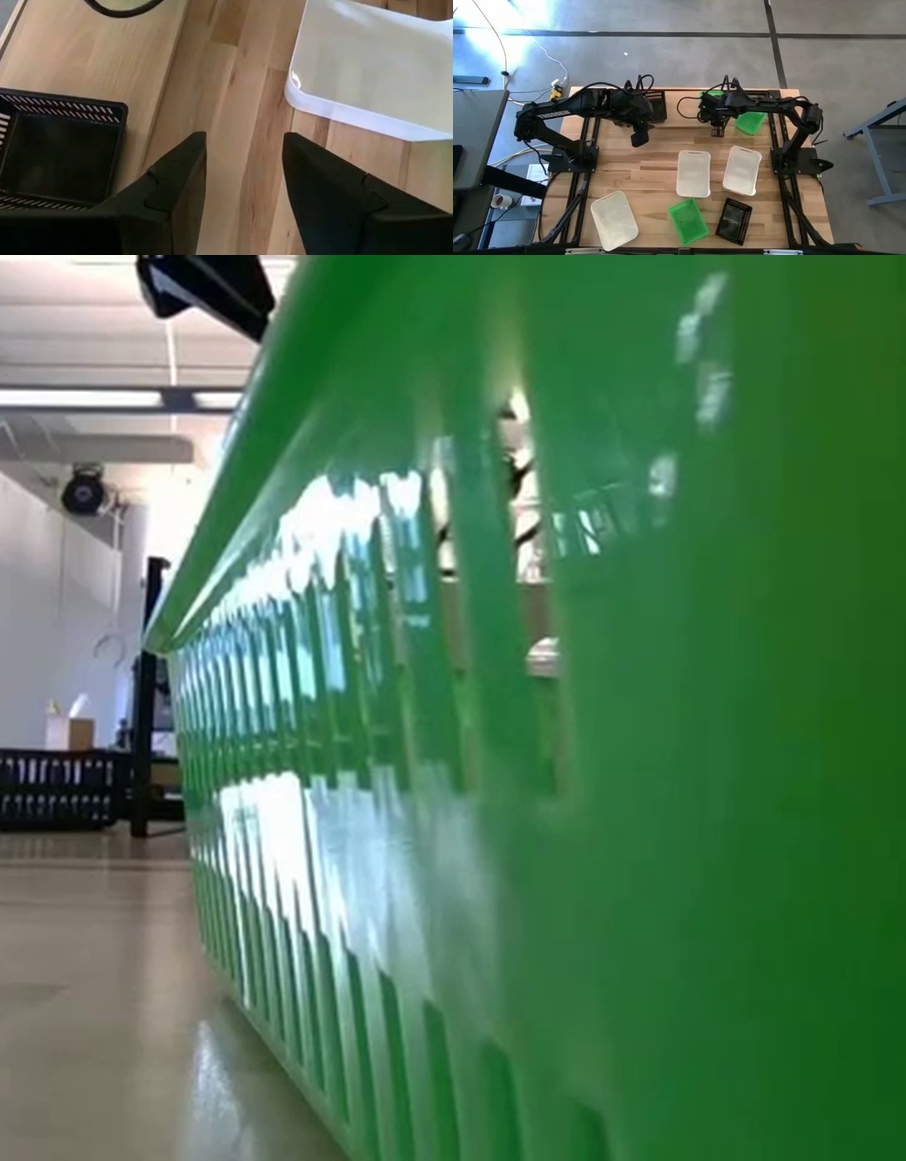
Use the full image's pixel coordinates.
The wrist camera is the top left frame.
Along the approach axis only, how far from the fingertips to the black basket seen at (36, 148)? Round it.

0.22 meters

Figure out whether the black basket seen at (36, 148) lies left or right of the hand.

left

